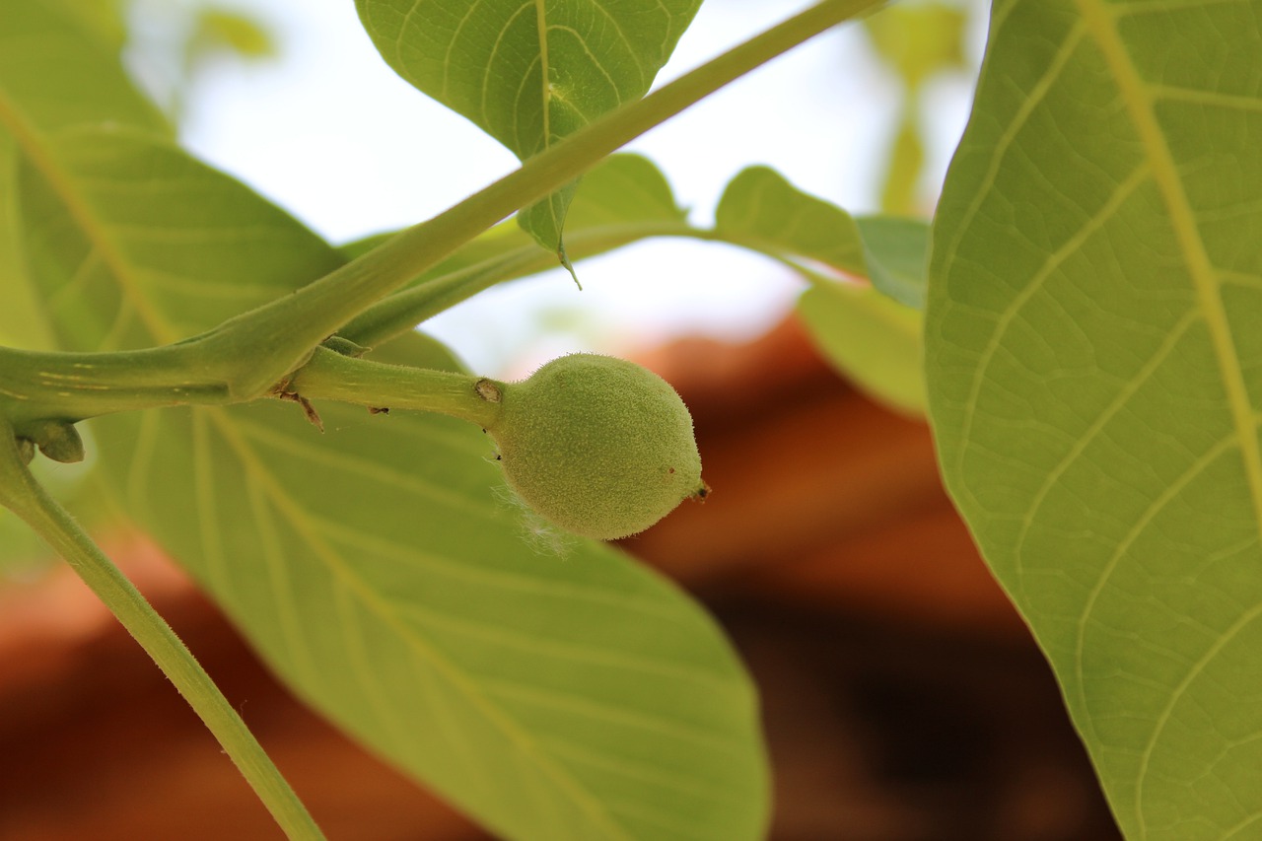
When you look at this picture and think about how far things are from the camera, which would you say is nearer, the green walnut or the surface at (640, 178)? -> The green walnut sits closer.
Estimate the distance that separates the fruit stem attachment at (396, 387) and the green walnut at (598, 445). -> Approximately 0.7 inches.
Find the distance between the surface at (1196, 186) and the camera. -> Roughly 6.9 inches from the viewpoint.
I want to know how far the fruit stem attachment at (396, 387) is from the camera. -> The depth is 6.2 inches.
